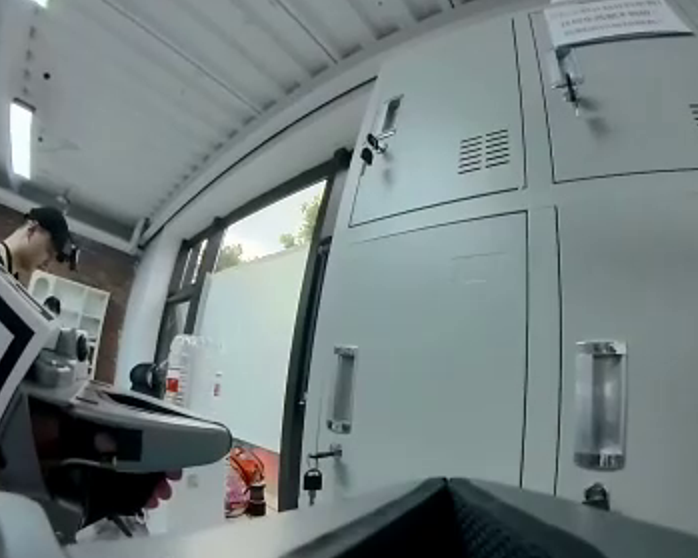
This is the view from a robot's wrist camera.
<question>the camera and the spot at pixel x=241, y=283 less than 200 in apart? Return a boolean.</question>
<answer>True</answer>
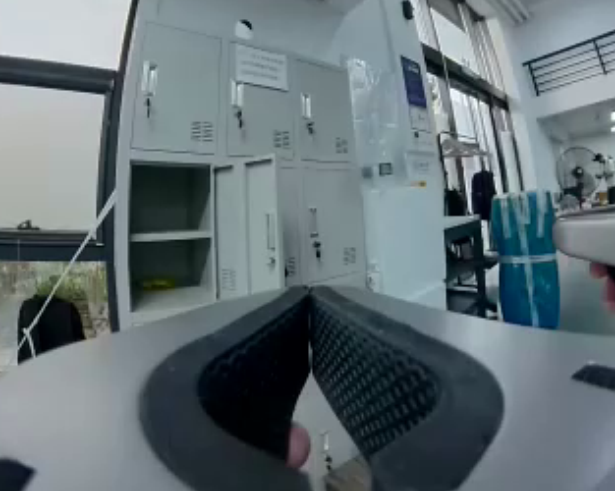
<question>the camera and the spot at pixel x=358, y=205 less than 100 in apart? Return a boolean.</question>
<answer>True</answer>
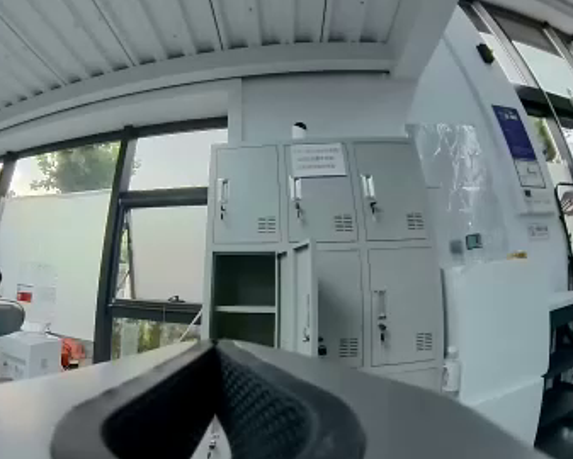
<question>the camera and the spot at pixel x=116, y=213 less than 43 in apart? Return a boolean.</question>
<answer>False</answer>
